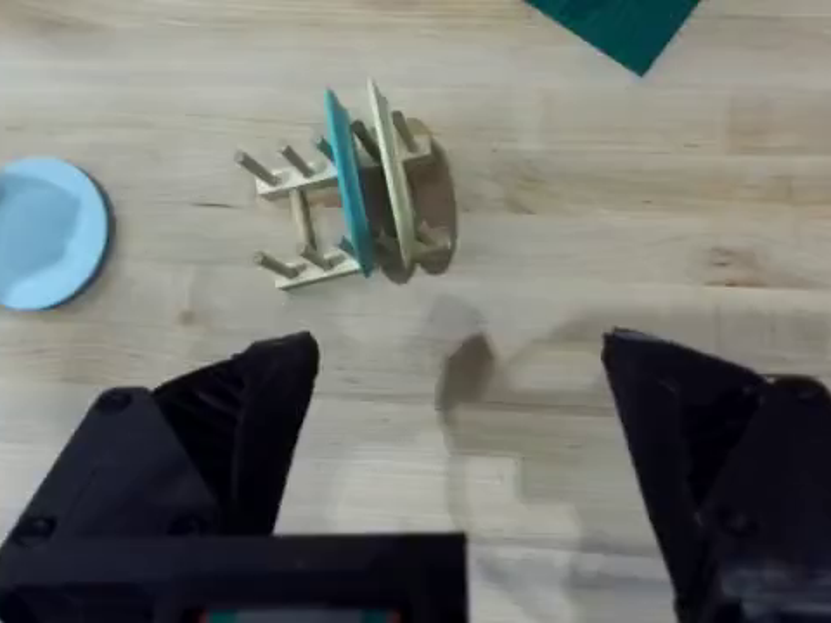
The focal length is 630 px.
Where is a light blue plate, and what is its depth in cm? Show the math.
Location: (38, 218)
Edges: (36, 158), (36, 308)
Size in pixels = 308 - 158 = 150 px
Real size: about 11.5 cm
Distance from the camera = focal length * real size / size in pixels = 630 * 11.5 / 150 = 48.3 cm
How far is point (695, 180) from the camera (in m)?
0.434
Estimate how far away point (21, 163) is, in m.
0.479
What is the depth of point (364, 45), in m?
0.469
